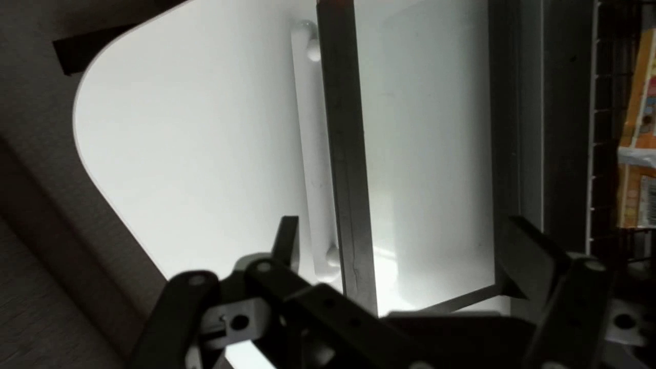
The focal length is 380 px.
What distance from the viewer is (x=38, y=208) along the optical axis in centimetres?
84.5

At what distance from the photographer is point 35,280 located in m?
0.689

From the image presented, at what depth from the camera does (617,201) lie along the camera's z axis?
0.293 m

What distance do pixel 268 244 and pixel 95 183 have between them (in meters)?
0.141

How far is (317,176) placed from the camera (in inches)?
12.81

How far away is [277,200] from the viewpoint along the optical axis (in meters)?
0.321

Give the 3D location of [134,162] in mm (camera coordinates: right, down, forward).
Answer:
(-151, -19, 291)

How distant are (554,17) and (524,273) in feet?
0.794

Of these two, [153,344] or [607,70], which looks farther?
[607,70]

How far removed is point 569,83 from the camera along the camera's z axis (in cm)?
29.7

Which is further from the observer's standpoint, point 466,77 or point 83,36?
point 83,36

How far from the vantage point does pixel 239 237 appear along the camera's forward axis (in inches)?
12.54

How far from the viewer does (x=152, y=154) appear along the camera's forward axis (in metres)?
0.294

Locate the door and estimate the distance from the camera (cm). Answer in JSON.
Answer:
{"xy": [428, 154], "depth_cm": 34.8}

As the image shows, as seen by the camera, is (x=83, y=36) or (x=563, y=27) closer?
(x=563, y=27)

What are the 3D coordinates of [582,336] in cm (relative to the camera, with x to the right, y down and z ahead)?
(5.3, 3.2, 7.9)

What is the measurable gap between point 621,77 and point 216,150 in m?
0.309

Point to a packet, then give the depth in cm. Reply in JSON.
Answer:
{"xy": [641, 128], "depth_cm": 26.0}

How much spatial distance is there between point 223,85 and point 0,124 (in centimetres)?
91.1
